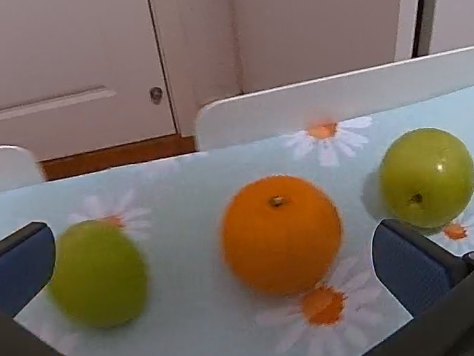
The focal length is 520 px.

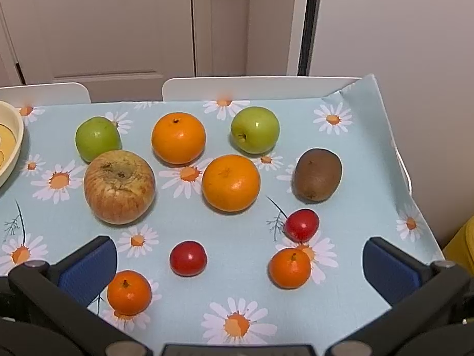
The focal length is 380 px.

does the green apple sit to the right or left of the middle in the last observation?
left
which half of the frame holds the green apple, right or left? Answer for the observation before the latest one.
right
